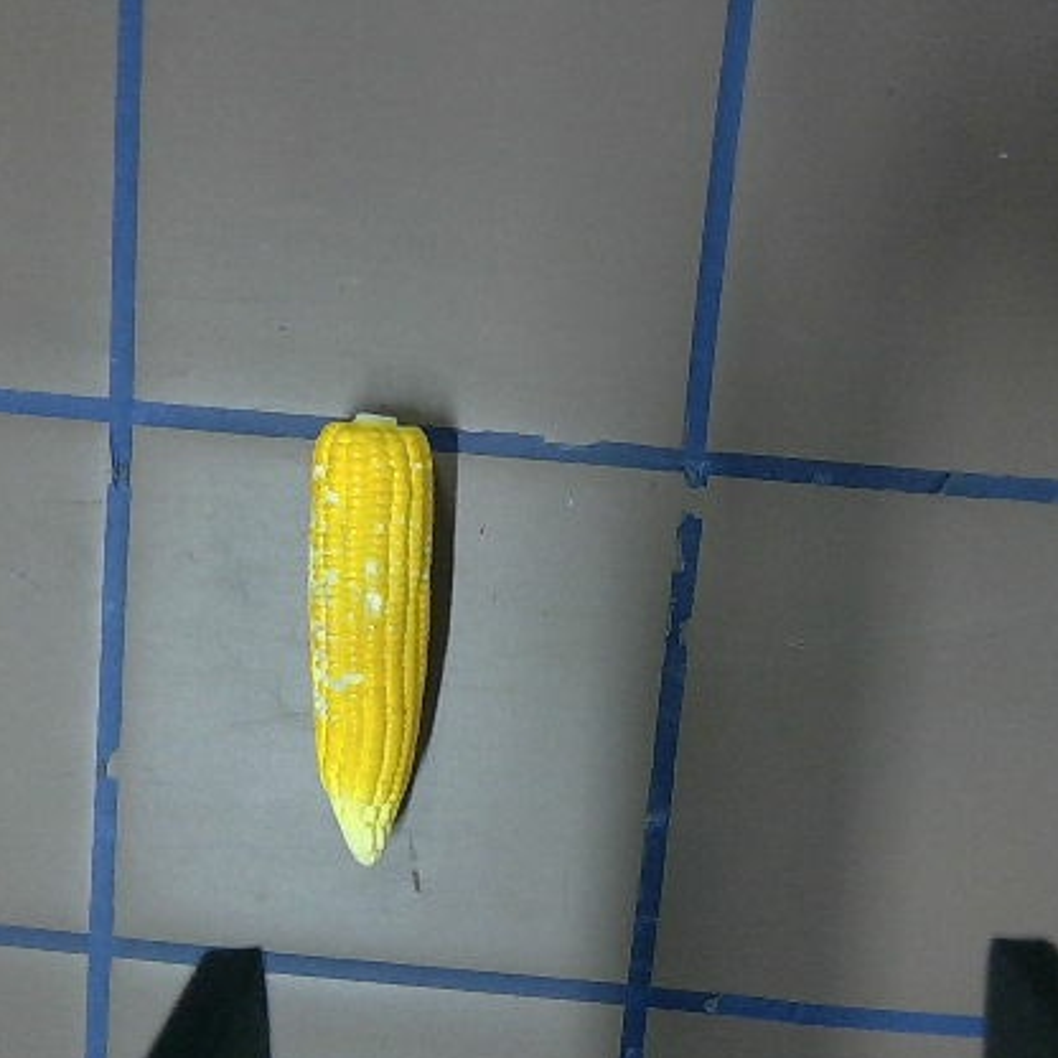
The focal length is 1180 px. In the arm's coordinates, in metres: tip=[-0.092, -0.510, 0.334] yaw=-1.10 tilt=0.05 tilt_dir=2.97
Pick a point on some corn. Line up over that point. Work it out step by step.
Corn: at (375, 469)
Where the gripper would land: (578, 570)
Offset right in the picture ≈ -0.080 m
Offset up in the picture ≈ 0.045 m
Picture right, in the arm's axes = (cos(yaw), sin(yaw)) = (cos(-1.10), sin(-1.10)) = (0.454, -0.891)
Picture up, in the arm's axes = (-sin(yaw), cos(yaw)) = (0.891, 0.454)
Move = offset right · picture right + offset up · picture up = -0.080 · (0.454, -0.891) + 0.045 · (0.891, 0.454) = (0.004, 0.092) m
Goal = tip + move = (-0.092, -0.510) + (0.004, 0.092) = (-0.088, -0.418) m
Distance to move = √(0.004² + 0.092²) = 0.092 m
Lined up before moving (within 0.02 m)? 0.092 ≥ 0.02, so no
